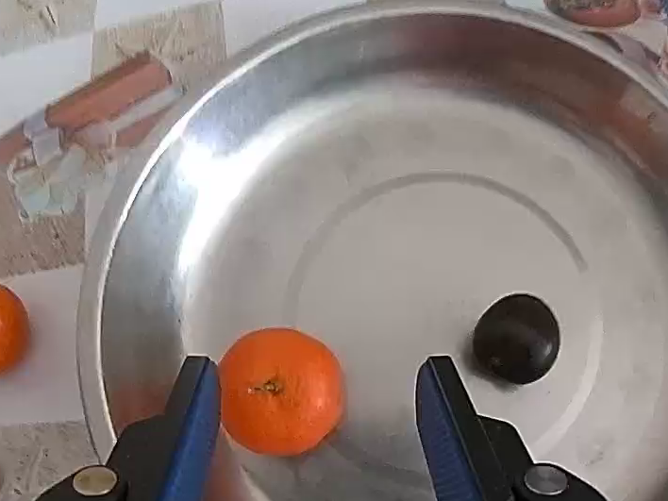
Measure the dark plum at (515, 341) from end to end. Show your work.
Real size ≈ 3.0 cm
Edges: (496, 381), (538, 297)
Size in the image = sqrt((538 - 496)^2 + (381 - 297)^2) = 94 px
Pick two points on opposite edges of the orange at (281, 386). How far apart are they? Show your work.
Real size ≈ 3.9 cm
Edges: (279, 327), (285, 457)
Size in the image = sqrt((285 - 279)^2 + (457 - 327)^2) = 130 px
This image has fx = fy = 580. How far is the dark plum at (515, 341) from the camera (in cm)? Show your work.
Distance = focal length * real size / size in the image = 580 * 3.0 / 94 = 18.5 cm
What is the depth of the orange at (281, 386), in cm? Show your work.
Distance = focal length * real size / size in the image = 580 * 3.9 / 130 = 17.4 cm
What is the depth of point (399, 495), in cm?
17.3
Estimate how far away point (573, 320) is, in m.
0.19
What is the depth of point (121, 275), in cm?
18.3
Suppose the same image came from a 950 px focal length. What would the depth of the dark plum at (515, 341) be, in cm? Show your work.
Distance = focal length * real size / size in the image = 950 * 3.0 / 94 = 30.3 cm
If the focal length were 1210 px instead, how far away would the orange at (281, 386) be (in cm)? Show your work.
Distance = focal length * real size / size in the image = 1210 * 3.9 / 130 = 36.3 cm
